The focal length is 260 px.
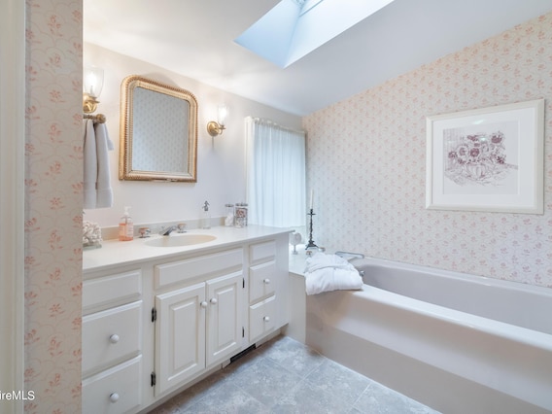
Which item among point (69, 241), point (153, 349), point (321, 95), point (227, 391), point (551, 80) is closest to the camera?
point (69, 241)

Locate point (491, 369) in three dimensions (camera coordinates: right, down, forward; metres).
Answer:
(1.07, 0.81, 1.30)

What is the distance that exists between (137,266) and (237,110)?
166 centimetres

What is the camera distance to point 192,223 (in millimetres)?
2039

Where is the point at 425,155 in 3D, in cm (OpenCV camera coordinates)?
(131, -46, 229)

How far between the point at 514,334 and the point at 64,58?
2.09m

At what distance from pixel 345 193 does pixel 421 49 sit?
1.38 meters

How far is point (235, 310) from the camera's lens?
5.50 ft

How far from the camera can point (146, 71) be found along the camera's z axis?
5.75 ft

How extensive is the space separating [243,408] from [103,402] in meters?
0.68

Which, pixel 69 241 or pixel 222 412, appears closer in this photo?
pixel 69 241

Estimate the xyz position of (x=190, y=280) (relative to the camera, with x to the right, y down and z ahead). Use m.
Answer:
(-0.47, 0.41, 1.42)

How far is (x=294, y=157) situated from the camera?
9.45 ft

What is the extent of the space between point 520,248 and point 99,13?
3.09 meters

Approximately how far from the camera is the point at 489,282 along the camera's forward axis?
199 cm

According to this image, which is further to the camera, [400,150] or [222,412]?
[400,150]

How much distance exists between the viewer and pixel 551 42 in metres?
1.80

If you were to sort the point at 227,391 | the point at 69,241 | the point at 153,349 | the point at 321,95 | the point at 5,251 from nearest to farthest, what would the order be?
the point at 5,251 → the point at 69,241 → the point at 153,349 → the point at 227,391 → the point at 321,95

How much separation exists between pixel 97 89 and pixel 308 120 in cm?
216

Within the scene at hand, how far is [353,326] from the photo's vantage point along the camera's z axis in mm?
1756

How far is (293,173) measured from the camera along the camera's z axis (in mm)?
2878

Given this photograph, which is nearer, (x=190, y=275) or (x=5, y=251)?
(x=5, y=251)

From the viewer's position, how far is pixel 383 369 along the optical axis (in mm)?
1616
